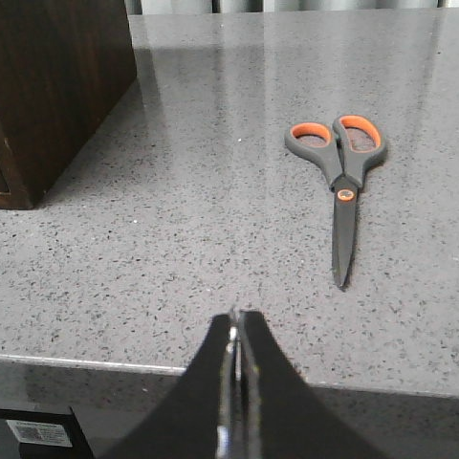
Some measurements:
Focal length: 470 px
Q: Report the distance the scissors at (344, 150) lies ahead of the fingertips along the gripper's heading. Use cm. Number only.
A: 26.1
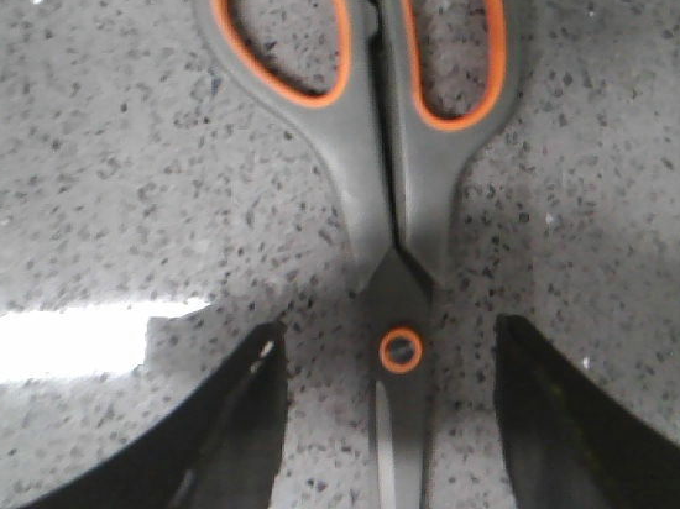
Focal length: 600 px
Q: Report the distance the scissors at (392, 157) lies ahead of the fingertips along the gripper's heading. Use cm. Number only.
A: 5.1
